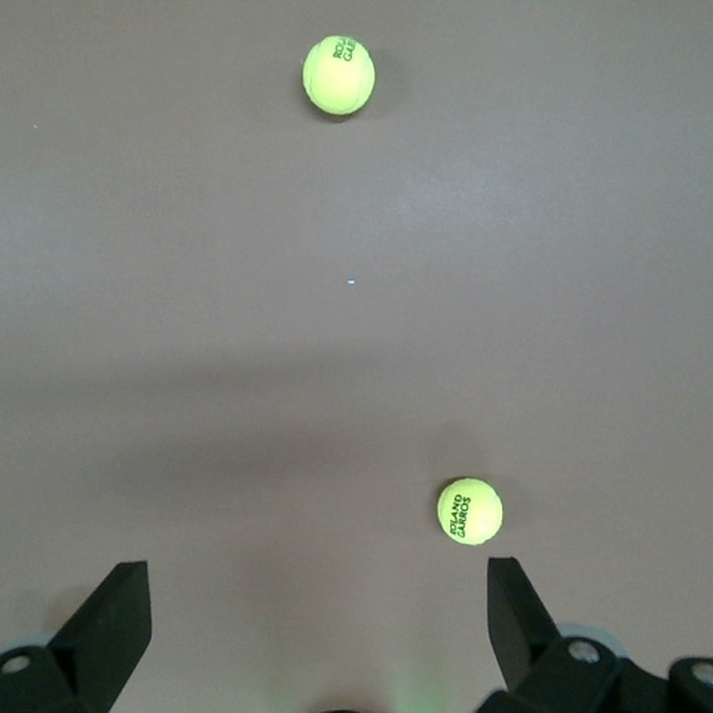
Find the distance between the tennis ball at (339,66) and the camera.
Its depth is about 525 millimeters.
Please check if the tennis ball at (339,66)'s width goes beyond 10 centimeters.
nope
